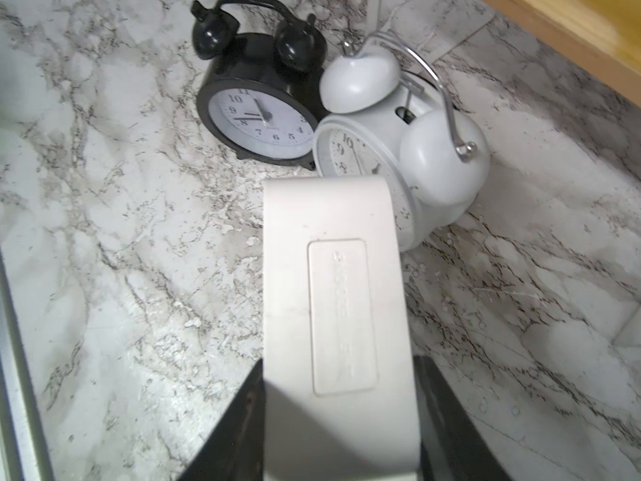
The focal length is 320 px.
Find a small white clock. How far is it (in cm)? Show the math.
Location: (394, 131)
Endpoints: (324, 72), (467, 206)
Span in pixels = sqrt((467 - 324)^2 + (206 - 72)^2) = 196 px
Physical span ≈ 10.8 cm
Depth = focal length * physical span / span in pixels = 320 * 10.8 / 196 = 17.6 cm
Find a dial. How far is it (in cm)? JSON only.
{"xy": [261, 123], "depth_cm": 26.9}
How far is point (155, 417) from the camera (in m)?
0.223
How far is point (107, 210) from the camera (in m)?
0.292
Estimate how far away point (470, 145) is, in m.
0.158
